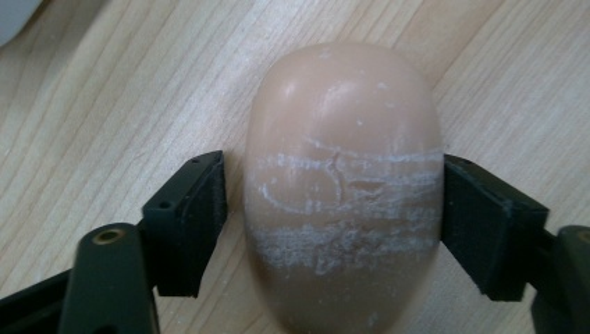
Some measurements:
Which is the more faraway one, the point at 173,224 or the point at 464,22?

The point at 464,22

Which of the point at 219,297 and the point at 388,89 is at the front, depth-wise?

The point at 388,89

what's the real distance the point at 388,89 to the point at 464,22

0.052 meters

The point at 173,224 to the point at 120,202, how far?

0.056 meters

